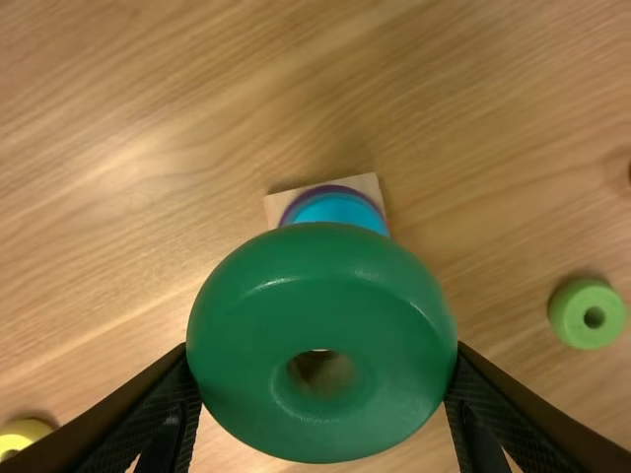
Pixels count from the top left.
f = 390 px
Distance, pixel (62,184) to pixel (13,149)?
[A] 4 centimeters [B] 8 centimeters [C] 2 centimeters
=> [A] 4 centimeters
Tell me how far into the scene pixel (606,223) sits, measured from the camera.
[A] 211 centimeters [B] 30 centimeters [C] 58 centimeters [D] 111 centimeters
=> [B] 30 centimeters
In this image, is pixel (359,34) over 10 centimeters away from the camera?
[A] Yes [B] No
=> [A] Yes
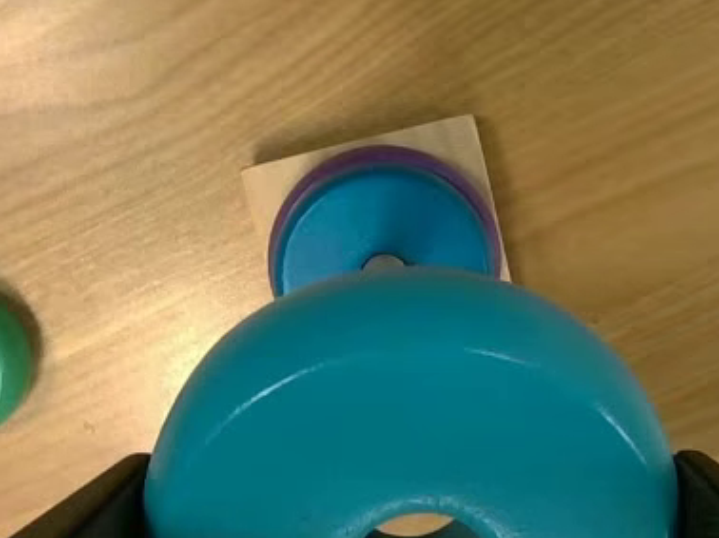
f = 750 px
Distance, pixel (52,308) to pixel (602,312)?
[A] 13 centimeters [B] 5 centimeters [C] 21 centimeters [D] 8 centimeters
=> [C] 21 centimeters
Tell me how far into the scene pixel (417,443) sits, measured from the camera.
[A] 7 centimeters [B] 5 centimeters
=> [A] 7 centimeters
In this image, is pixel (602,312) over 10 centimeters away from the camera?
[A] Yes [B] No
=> [A] Yes
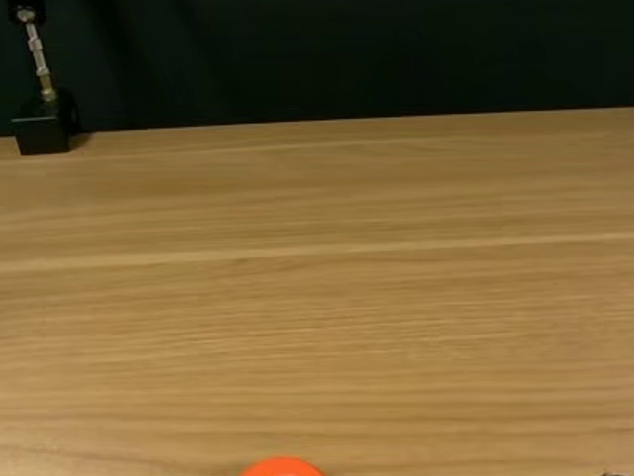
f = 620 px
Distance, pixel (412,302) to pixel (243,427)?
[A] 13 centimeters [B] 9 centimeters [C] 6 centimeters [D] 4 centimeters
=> [A] 13 centimeters
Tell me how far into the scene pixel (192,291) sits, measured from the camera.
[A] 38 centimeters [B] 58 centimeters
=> [A] 38 centimeters
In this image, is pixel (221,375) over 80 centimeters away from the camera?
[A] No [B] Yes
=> [A] No
